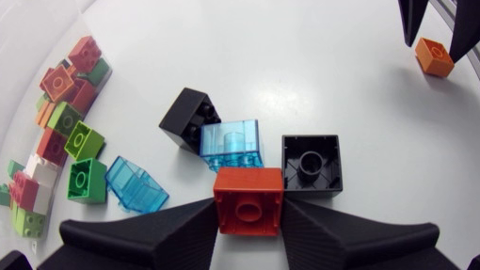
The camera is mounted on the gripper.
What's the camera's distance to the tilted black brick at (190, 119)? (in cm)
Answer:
12 centimetres or so.
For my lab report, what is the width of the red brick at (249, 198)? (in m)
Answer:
Looks like 0.03 metres.
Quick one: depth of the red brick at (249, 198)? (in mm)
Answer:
About 95 millimetres from the camera.
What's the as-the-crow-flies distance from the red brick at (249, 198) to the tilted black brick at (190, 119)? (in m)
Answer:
0.06 metres
